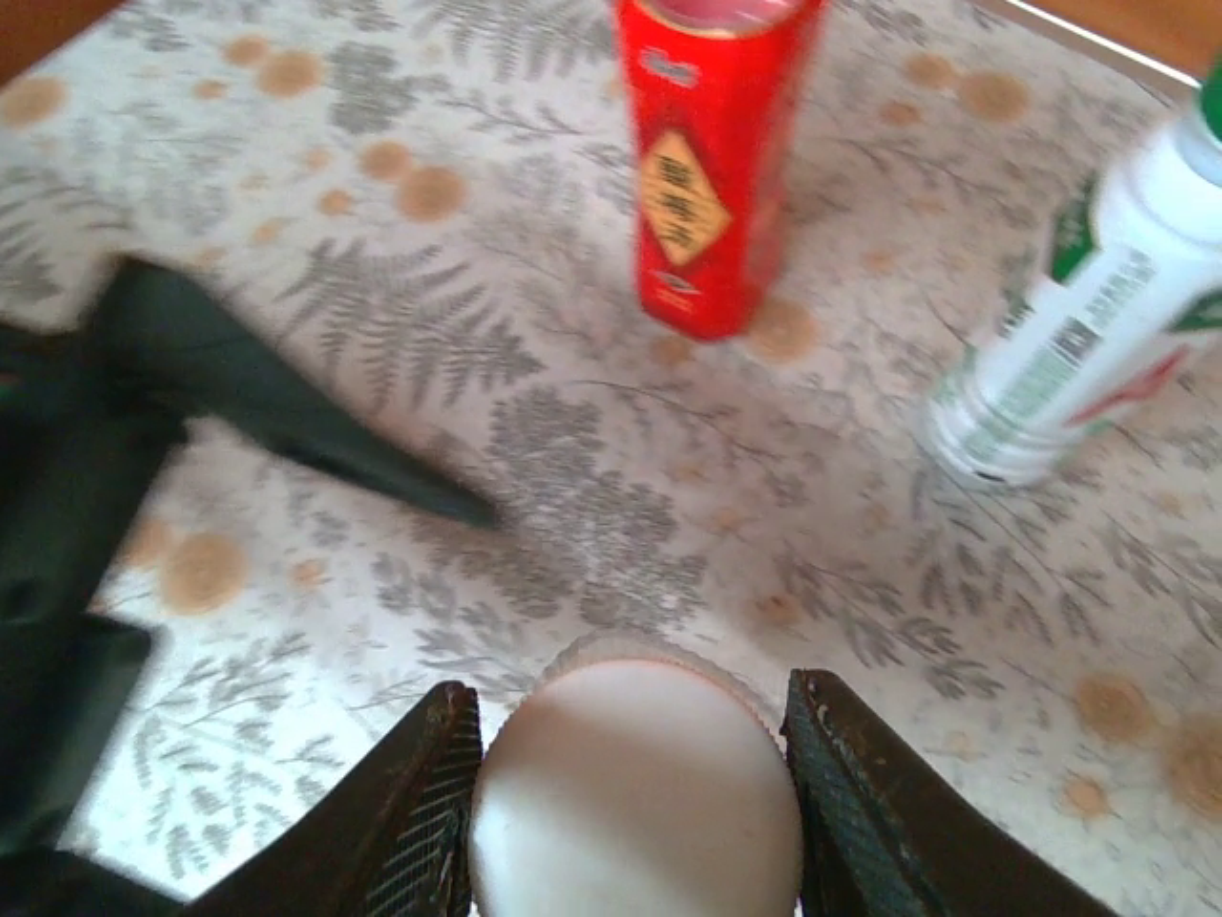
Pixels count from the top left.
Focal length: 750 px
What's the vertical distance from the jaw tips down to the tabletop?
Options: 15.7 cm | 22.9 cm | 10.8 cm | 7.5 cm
22.9 cm
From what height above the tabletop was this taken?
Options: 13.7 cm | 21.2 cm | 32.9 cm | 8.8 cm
32.9 cm
